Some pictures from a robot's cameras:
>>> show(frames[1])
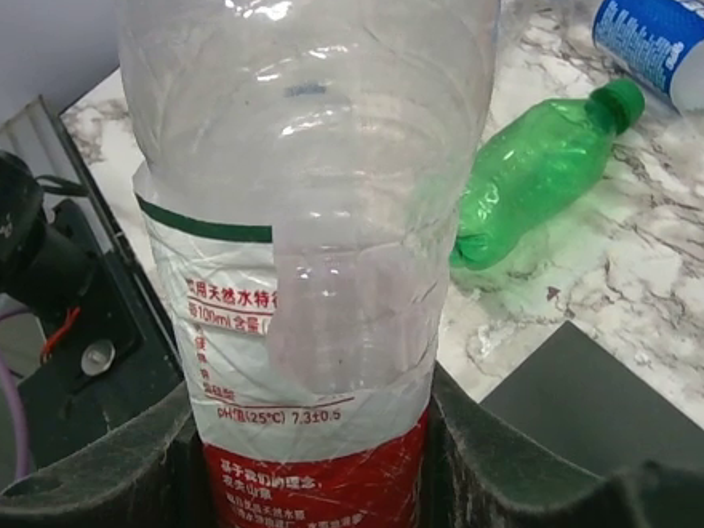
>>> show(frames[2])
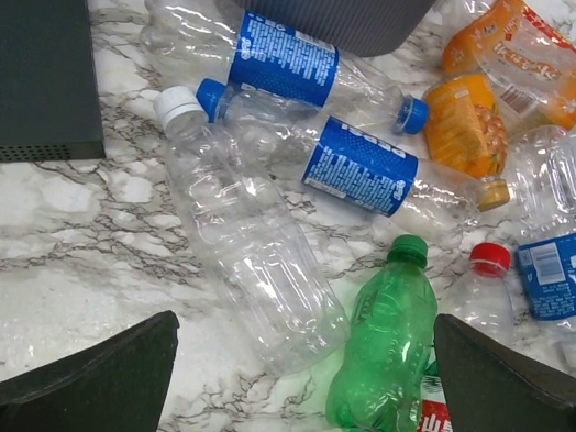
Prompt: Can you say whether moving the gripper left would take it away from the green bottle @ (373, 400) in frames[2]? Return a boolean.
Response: true

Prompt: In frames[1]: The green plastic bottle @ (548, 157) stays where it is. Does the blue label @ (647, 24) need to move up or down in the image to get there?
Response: down

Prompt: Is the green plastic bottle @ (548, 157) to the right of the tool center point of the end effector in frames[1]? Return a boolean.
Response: true

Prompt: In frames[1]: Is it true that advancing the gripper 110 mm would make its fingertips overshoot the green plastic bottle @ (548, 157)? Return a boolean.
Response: false

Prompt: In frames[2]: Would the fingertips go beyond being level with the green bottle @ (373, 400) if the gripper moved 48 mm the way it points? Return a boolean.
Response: true

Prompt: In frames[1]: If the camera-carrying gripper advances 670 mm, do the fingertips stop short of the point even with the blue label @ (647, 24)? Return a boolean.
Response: false

